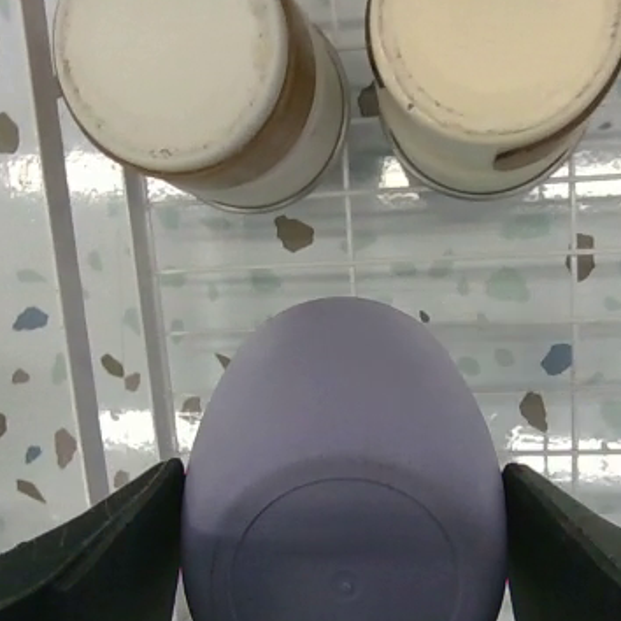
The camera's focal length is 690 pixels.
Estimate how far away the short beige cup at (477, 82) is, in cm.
17.3
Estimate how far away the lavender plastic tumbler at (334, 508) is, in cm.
11.8
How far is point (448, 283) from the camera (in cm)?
31.0
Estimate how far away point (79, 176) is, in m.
0.32
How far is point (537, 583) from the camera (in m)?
0.12
